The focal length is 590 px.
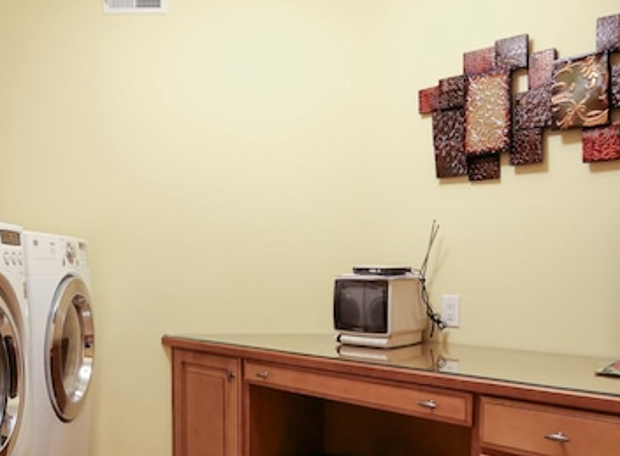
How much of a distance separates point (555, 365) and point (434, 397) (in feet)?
1.35

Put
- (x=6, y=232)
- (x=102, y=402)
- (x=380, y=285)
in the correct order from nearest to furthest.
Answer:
(x=6, y=232) < (x=380, y=285) < (x=102, y=402)

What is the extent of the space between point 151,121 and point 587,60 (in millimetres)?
1707

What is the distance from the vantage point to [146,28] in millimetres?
2698

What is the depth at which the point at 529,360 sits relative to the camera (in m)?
1.95

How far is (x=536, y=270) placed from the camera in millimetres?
2191

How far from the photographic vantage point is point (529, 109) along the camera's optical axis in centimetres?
222

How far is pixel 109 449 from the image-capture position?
252 centimetres

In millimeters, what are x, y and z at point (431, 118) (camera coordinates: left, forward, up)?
(-474, 2502, 428)

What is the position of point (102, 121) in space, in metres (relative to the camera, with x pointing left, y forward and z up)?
(0.94, 2.66, 0.48)

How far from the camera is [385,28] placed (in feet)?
8.75

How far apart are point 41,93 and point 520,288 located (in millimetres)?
2178

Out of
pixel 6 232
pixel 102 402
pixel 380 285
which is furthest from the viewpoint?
pixel 102 402

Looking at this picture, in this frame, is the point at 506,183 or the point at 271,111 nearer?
the point at 506,183

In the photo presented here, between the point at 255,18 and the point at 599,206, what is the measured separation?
63.3 inches

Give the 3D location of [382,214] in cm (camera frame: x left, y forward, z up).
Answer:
(-30, 263, 5)

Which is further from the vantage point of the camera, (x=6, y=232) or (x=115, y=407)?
(x=115, y=407)

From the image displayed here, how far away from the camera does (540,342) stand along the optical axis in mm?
2159

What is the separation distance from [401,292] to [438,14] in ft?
3.75

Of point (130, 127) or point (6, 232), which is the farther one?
point (130, 127)

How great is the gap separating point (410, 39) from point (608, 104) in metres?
0.85

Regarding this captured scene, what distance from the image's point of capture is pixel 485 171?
233 cm

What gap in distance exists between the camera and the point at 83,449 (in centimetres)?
230
